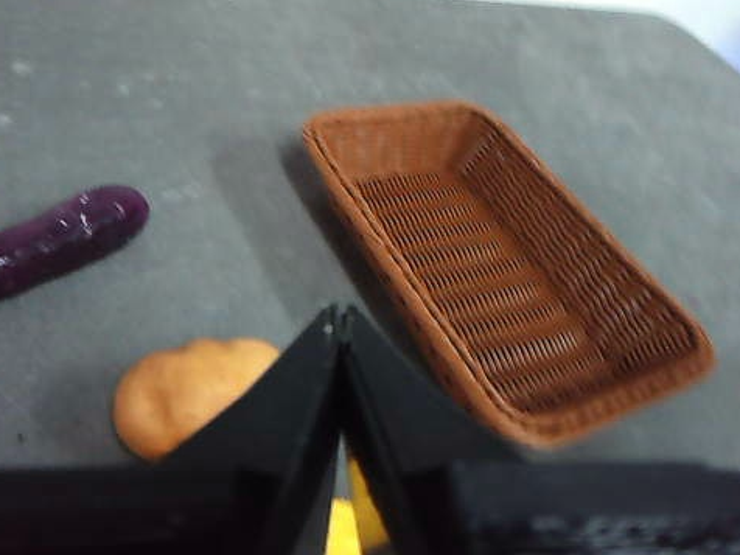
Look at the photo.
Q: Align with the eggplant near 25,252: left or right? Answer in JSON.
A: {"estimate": "left"}
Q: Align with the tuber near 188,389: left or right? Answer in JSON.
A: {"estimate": "left"}
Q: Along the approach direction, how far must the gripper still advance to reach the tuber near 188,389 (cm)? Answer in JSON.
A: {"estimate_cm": 17.7}
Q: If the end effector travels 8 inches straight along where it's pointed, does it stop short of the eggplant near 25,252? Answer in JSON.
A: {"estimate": true}
